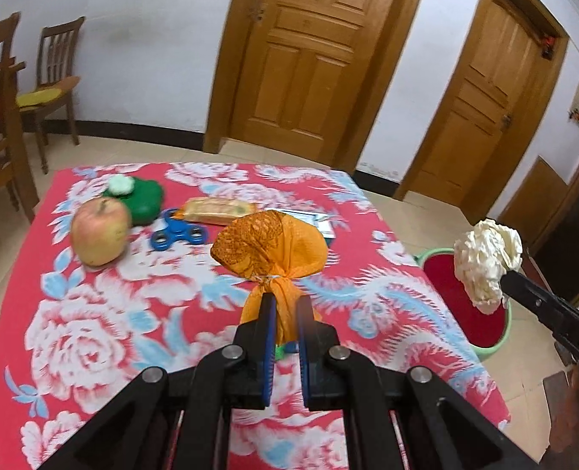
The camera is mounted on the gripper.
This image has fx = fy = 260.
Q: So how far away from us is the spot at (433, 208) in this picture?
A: About 185.9 cm.
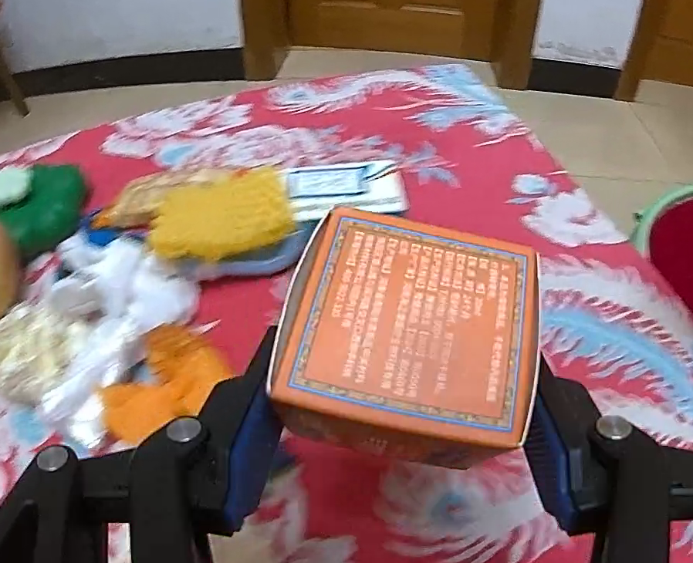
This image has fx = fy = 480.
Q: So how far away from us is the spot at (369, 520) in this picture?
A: About 18.5 cm.
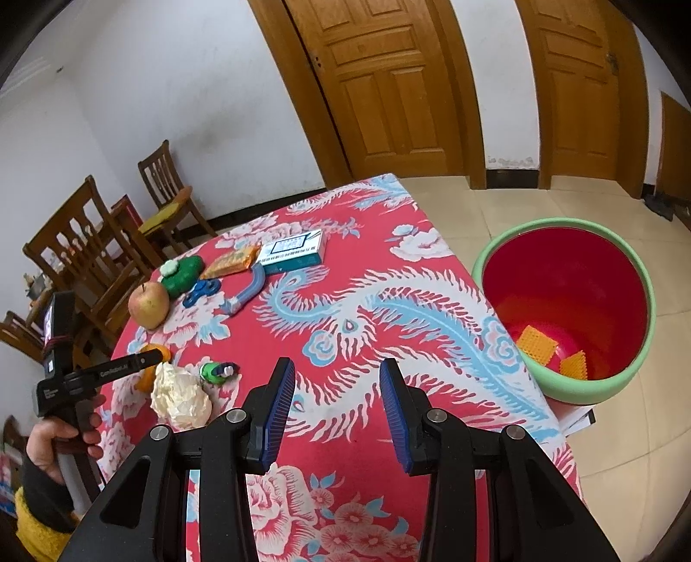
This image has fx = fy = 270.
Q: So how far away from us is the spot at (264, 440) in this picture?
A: About 6.9 cm.
